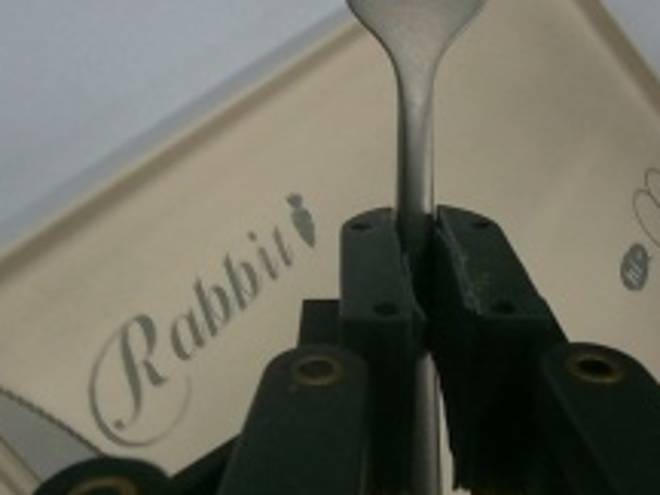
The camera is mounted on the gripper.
What distance is the beige tray @ (569, 157) from the camera at? Tell me briefly.
Answer:
The z-distance from the camera to the beige tray @ (569, 157) is 33.5 centimetres.
What distance is the knife blade @ (10, 407) from the camera at? Tell me briefly.
Answer:
The z-distance from the camera to the knife blade @ (10, 407) is 17.9 centimetres.
What distance is point (160, 420) from the camera at? Tell me briefly.
Answer:
The z-distance from the camera to point (160, 420) is 19.8 centimetres.
